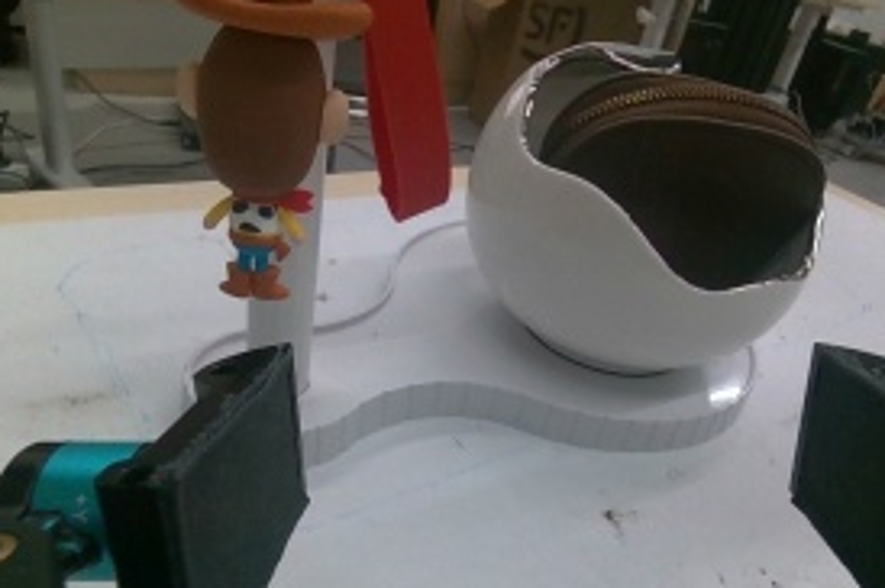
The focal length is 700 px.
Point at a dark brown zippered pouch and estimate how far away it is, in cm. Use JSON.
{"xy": [686, 147], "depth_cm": 23.3}
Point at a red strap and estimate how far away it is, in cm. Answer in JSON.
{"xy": [408, 124], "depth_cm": 18.6}
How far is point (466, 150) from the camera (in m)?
2.518
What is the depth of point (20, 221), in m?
0.304
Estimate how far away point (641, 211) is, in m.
0.238
